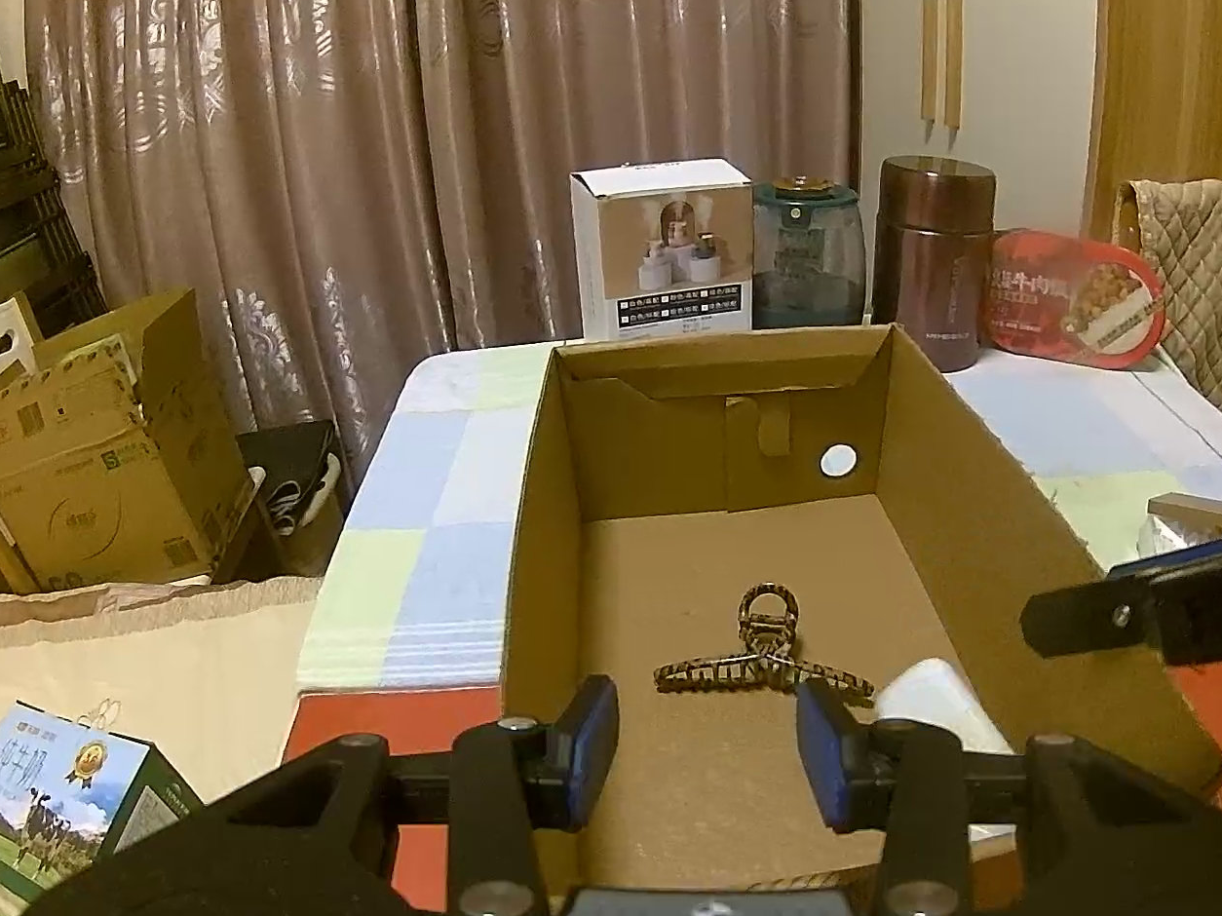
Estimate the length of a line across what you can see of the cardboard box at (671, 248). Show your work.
True size ~ 15.1 cm
Endpoints: (577, 255), (753, 243)
Size in pixels = sqrt((753 - 577)**2 + (255 - 243)**2) = 176 px
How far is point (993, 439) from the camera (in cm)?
32.4
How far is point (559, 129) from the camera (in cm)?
123.0
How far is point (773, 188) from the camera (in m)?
0.619
